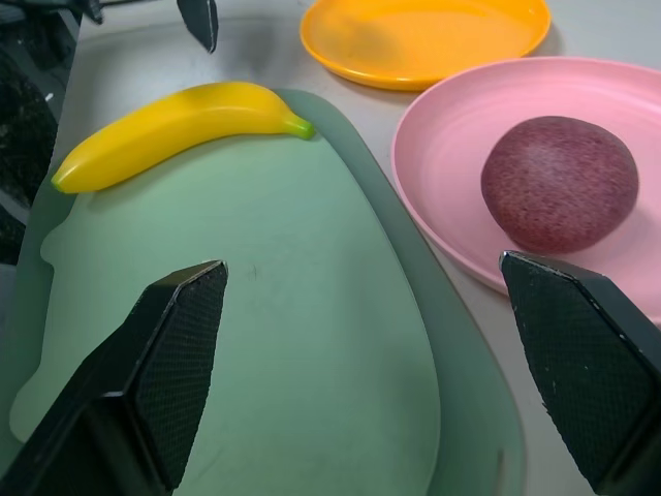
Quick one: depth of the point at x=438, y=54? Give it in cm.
32.6 cm
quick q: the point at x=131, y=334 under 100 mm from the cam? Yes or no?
yes
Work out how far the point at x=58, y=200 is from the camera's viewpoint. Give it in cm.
27.2 cm
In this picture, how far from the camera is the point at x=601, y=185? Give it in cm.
16.2 cm
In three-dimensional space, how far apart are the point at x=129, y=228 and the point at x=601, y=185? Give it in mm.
242 mm
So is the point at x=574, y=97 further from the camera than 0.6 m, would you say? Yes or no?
no
